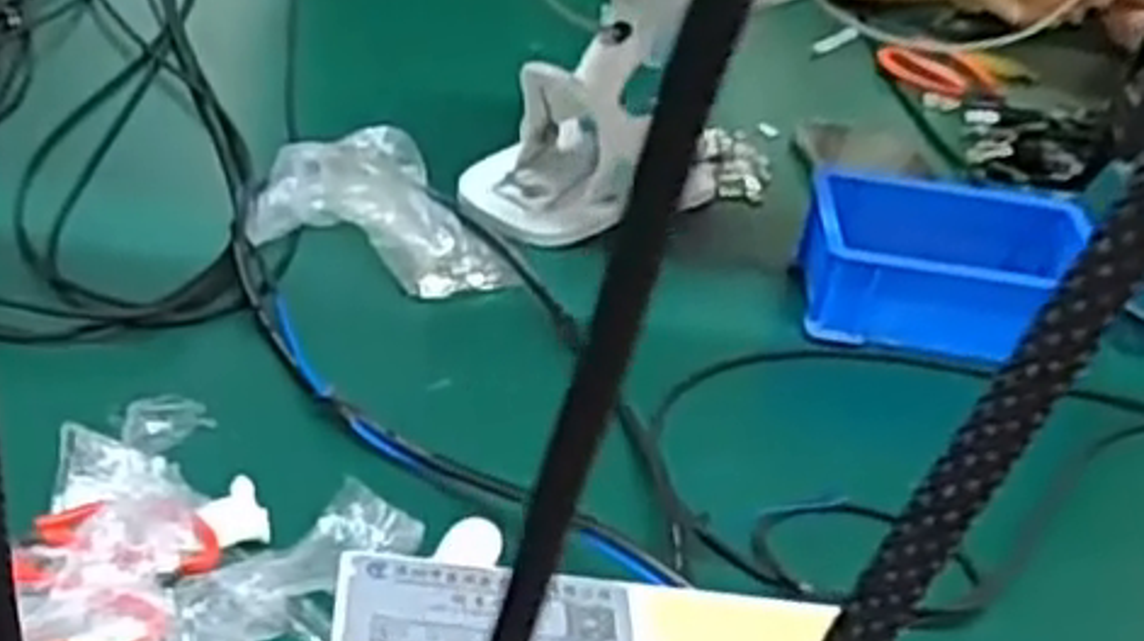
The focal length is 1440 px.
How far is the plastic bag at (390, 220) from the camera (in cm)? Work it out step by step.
Edge pixels: (257, 193), (517, 281)
Physical size ≈ 14.7 cm
Apparent size = √((517 - 257)² + (281 - 193)²) = 274 px
Distance from the camera = focal length · physical size / apparent size = 1440 · 14.7 / 274 = 77.3 cm
